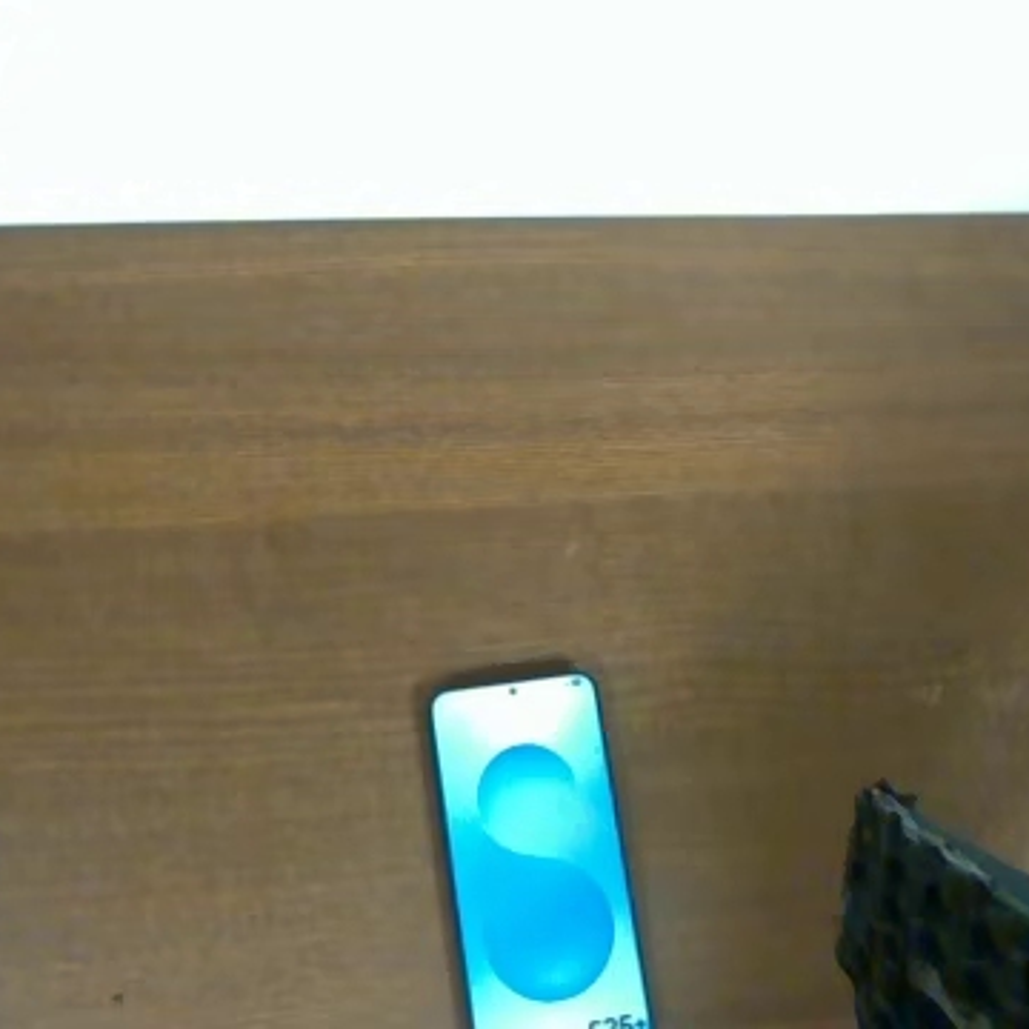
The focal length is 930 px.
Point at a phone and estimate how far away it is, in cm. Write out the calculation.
Location: (550, 947)
Edge pixels: (451, 871), (621, 847)
Span in the image = √((621 − 451)² + (871 − 847)²) = 172 px
Physical span ≈ 7.4 cm
Depth = focal length × physical span ÷ span in the image = 930 × 7.4 ÷ 172 = 40.0 cm
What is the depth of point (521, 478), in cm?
43.9
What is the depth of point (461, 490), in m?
0.43
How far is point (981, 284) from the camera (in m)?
0.49
